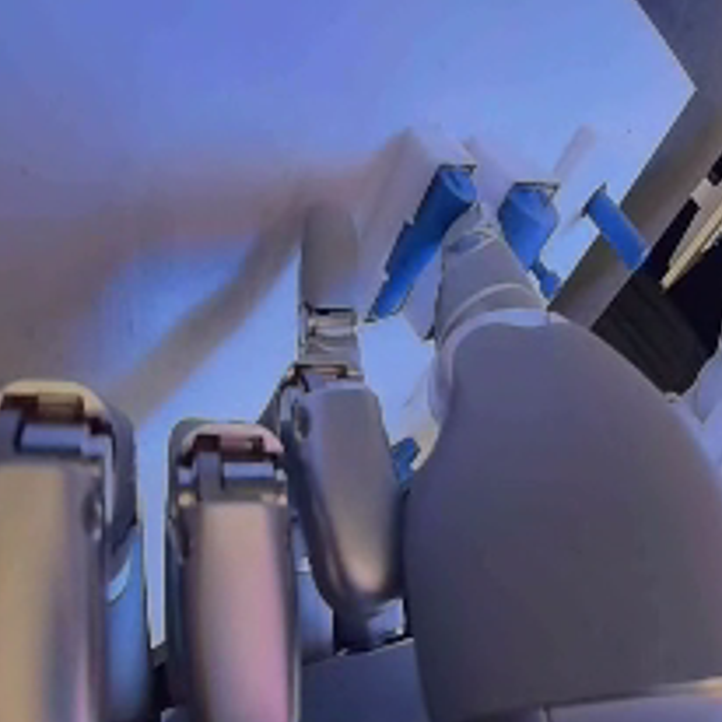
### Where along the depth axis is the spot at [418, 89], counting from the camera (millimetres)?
Somewhere near 120 millimetres.

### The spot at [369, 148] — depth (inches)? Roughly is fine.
Estimated at 5 inches.

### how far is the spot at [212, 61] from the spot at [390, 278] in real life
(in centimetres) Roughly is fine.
Approximately 8 centimetres.

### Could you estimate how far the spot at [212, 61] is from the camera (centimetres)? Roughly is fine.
I'd say 8 centimetres.

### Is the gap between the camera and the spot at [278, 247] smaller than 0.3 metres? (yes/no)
Yes.

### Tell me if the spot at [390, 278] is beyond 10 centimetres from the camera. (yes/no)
Yes.

